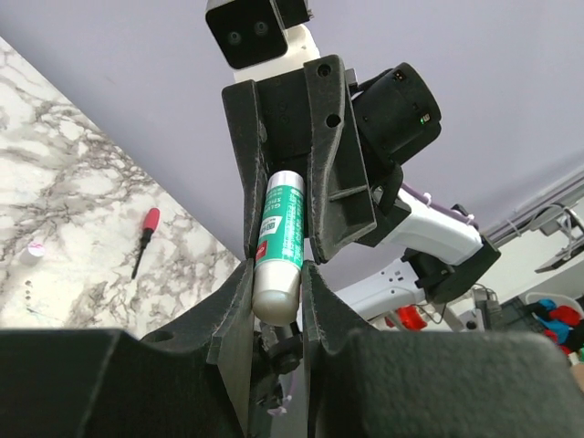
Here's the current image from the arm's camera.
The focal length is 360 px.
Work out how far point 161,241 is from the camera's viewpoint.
about 663 mm
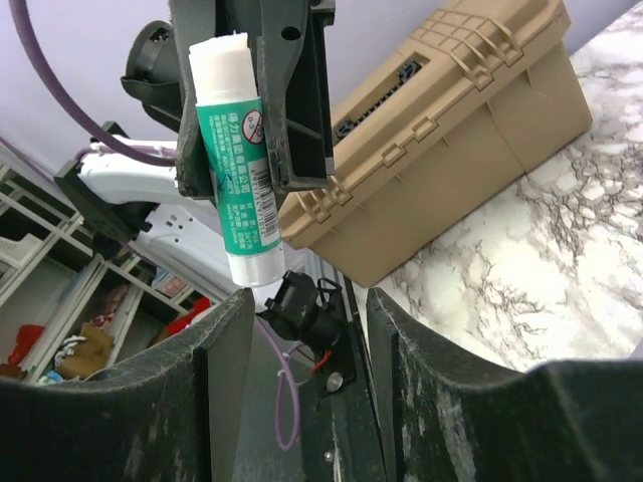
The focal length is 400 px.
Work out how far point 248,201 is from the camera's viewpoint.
about 119 mm
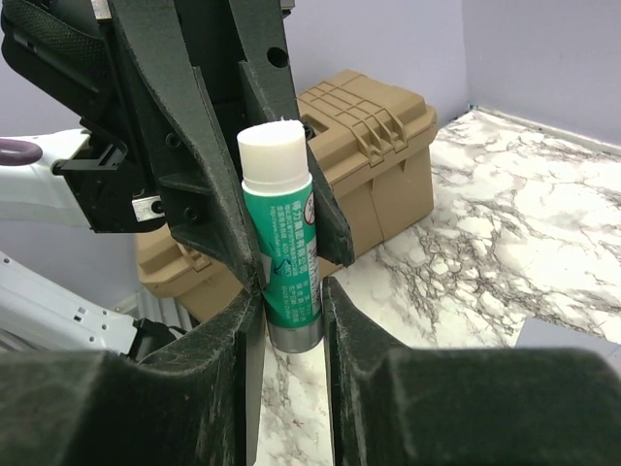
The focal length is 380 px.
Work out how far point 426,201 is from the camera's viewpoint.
about 615 mm
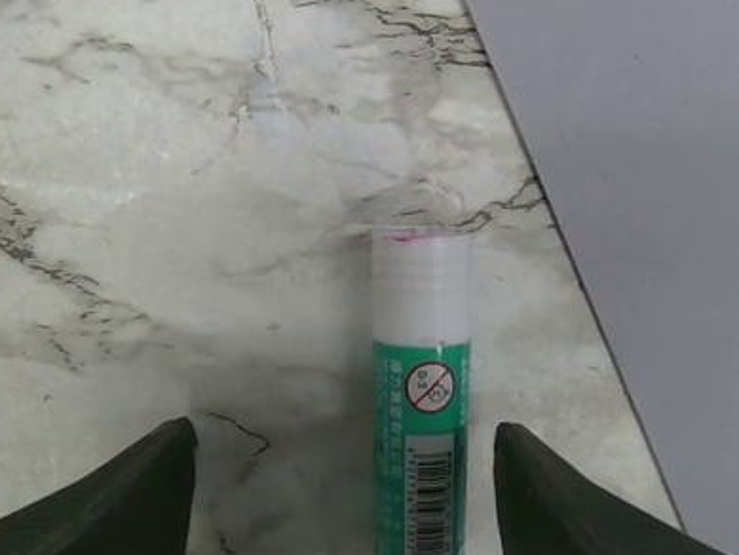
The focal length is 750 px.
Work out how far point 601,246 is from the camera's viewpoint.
about 161 mm
